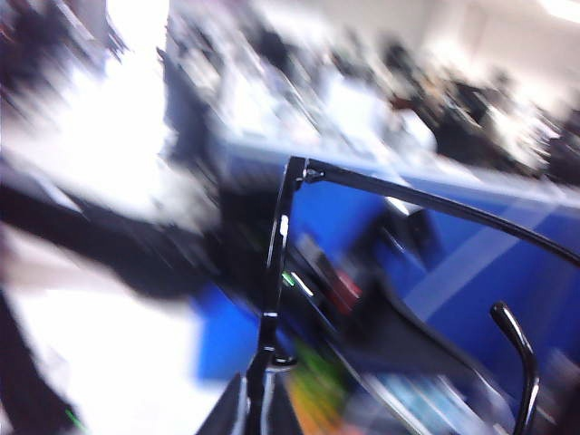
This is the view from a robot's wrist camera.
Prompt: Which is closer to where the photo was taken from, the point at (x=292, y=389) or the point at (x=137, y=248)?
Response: the point at (x=137, y=248)

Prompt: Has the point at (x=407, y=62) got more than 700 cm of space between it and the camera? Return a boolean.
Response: false

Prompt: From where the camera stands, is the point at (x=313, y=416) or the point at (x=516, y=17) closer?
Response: the point at (x=313, y=416)

